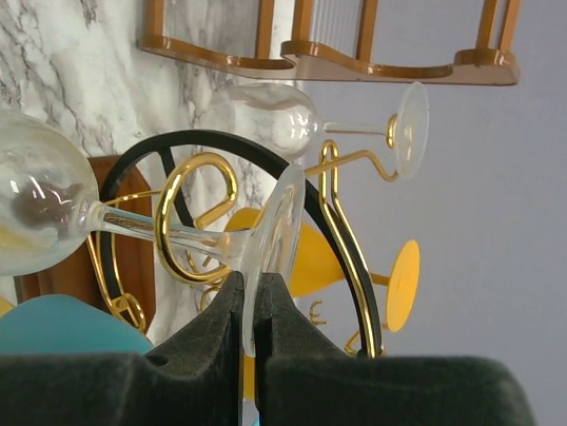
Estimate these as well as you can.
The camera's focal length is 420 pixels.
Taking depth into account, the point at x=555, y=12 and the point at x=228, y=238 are 518mm apart.
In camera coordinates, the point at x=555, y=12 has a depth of 476mm.
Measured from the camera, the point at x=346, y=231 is 238mm away.
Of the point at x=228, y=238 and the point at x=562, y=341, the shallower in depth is the point at x=228, y=238.
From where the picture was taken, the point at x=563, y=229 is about 521mm away.
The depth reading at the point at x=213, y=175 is 520mm.
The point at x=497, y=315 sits 590mm from the camera.
